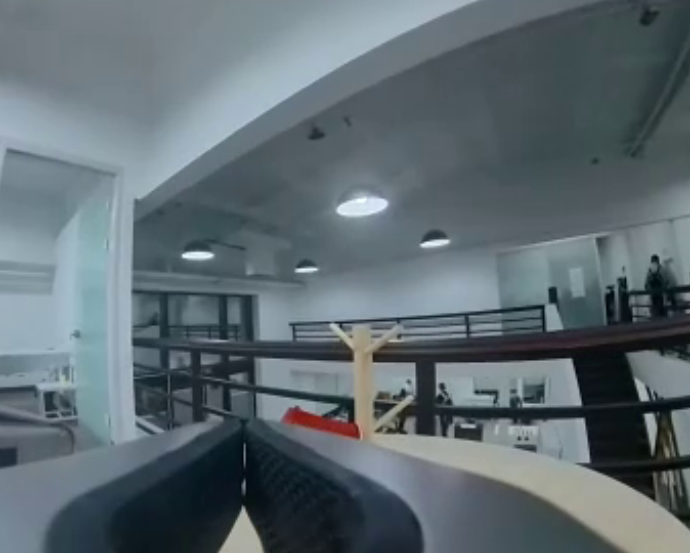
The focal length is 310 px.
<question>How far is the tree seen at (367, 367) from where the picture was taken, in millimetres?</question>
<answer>348 millimetres</answer>
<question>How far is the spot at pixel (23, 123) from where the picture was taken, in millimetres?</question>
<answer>1189 millimetres</answer>
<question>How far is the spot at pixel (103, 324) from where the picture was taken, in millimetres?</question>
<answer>1711 millimetres</answer>
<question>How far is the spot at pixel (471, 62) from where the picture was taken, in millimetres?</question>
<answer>2617 millimetres</answer>
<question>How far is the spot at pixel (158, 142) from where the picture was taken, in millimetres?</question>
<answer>1872 millimetres</answer>
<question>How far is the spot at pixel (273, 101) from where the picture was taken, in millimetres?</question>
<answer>1322 millimetres</answer>
